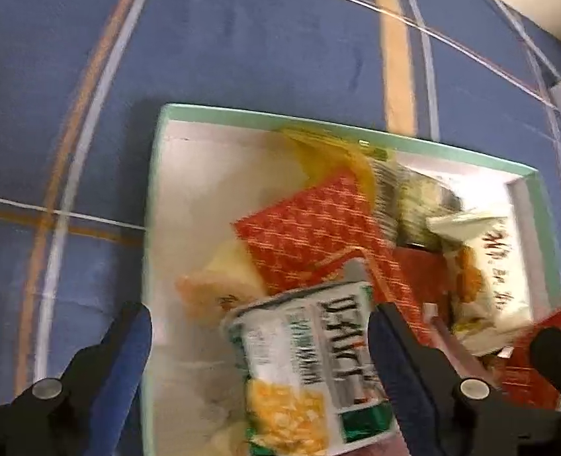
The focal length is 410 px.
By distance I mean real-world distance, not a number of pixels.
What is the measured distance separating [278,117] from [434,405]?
169 millimetres

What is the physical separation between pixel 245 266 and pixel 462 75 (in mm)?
287

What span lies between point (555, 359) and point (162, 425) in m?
0.173

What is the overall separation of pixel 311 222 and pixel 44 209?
0.135 metres

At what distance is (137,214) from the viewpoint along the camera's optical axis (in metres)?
0.200

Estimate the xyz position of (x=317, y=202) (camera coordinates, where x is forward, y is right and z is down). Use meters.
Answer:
(0.182, 0.017, -0.011)

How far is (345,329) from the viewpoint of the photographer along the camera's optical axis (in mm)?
142

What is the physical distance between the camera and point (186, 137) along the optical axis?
20.7cm

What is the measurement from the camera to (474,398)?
0.074 metres

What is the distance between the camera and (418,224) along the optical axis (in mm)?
230

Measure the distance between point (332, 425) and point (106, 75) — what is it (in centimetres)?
21.9

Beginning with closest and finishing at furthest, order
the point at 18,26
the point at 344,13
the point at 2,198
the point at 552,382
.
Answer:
the point at 552,382 < the point at 2,198 < the point at 18,26 < the point at 344,13

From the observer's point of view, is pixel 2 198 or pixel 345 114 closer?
pixel 2 198

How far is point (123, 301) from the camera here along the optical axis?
18.6cm

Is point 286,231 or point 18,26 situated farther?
point 18,26

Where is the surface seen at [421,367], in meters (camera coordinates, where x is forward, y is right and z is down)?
(0.087, 0.033, 0.033)

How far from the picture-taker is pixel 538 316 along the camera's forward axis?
0.895 feet

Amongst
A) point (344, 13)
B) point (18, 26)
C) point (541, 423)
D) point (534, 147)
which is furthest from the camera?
point (534, 147)

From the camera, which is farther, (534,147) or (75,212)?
(534,147)

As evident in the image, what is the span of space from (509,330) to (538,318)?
0.094 m

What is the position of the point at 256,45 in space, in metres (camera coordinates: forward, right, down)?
(0.257, -0.015, -0.124)

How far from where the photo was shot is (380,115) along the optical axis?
0.277 metres

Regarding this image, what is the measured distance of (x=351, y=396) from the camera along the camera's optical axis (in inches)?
5.25
